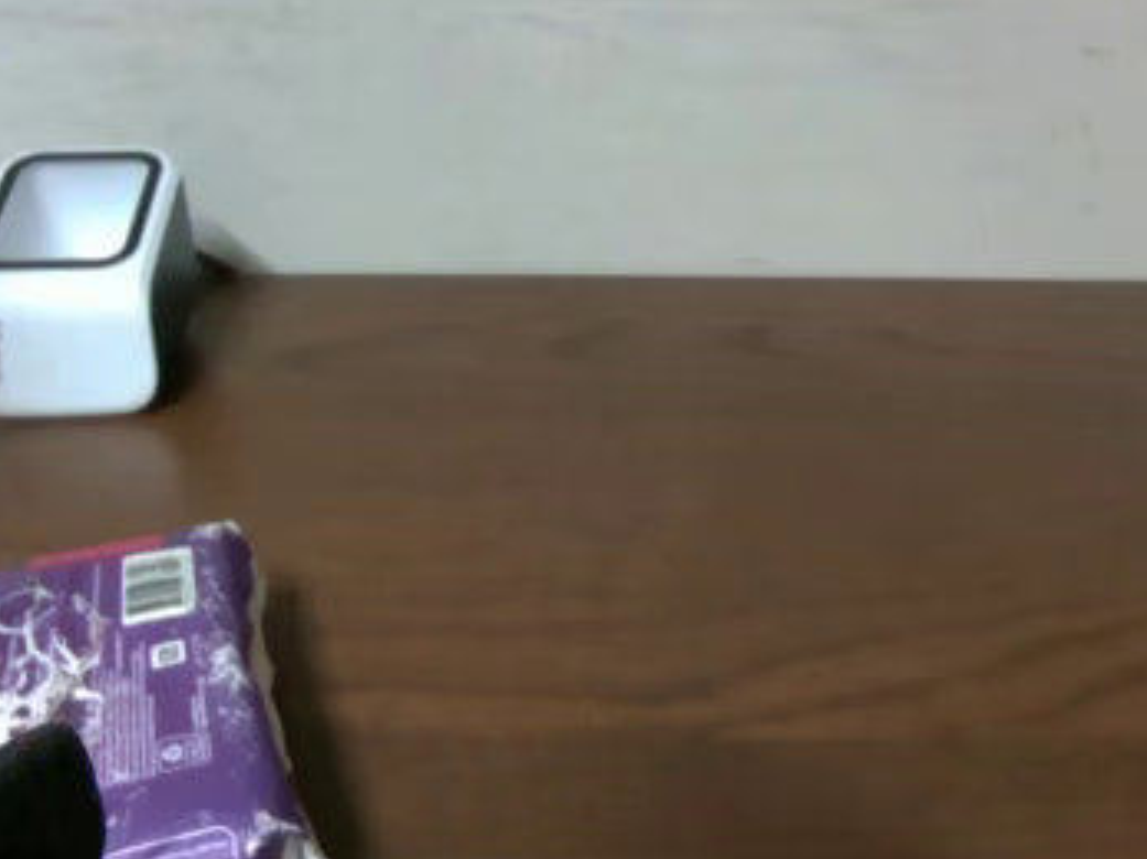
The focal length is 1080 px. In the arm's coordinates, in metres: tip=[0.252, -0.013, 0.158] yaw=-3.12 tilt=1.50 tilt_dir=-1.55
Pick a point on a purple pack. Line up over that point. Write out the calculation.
Purple pack: pixel (104, 639)
Spot straight below the gripper: below the image
Error right in the image ≈ -0.129 m
Error up in the image ≈ 0.140 m
Image right, in the arm's axes = (cos(yaw), sin(yaw)) = (cos(-3.12), sin(-3.12)) = (-1.000, -0.022)
Image up, in the arm's axes = (-sin(yaw), cos(yaw)) = (0.022, -1.000)
Move = error right × image right + error up × image up = -0.129 × (-1.000, -0.022) + 0.140 × (0.022, -1.000) = (0.132, -0.137) m
New position = tip + move = (0.252, -0.013) + (0.132, -0.137) = (0.384, -0.150) m
Distance to move = √(0.132² + (-0.137)²) = 0.190 m
Lined up before the move (within 0.02 m)? 0.190 ≥ 0.02, so no
